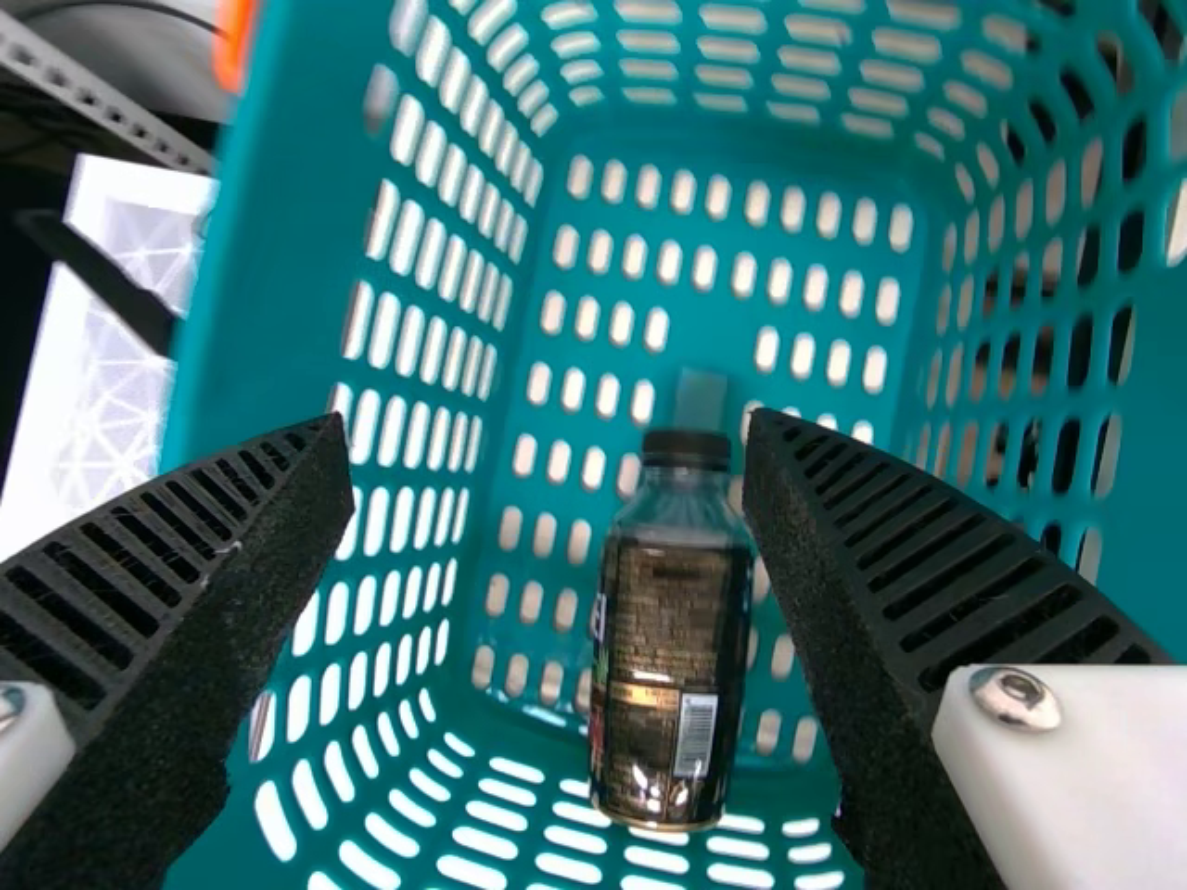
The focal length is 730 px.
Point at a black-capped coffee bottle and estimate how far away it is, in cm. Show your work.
Location: (672, 649)
Edge pixels: (657, 828), (683, 432)
Apparent size = √((683 - 657)² + (828 - 432)²) = 397 px
Actual size ≈ 16.6 cm
Depth = focal length · actual size / apparent size = 730 · 16.6 / 397 = 30.5 cm
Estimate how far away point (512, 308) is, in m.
0.367
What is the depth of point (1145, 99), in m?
0.212
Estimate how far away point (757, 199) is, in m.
0.371
